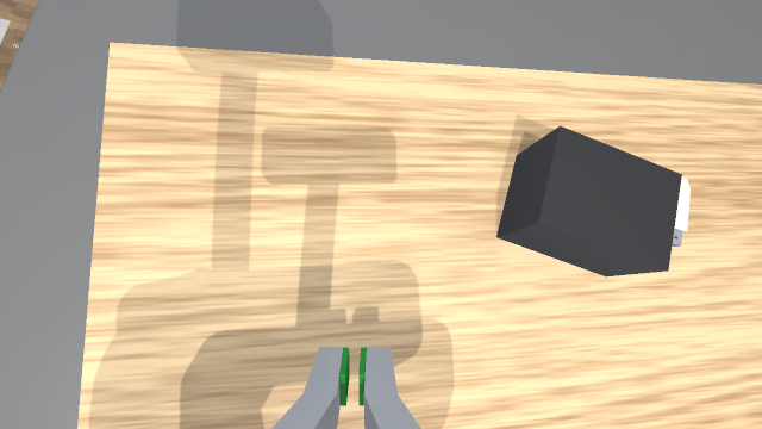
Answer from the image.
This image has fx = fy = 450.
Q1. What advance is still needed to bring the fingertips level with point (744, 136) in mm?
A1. 146mm

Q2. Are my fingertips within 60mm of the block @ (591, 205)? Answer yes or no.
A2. no

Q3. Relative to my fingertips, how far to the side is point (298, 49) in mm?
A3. left 35mm

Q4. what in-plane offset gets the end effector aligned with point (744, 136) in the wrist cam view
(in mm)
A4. right 248mm and up 68mm

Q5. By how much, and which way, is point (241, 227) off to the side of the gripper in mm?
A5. left 59mm

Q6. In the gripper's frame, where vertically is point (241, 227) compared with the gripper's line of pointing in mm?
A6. up 35mm

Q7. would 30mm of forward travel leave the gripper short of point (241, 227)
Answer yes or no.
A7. yes

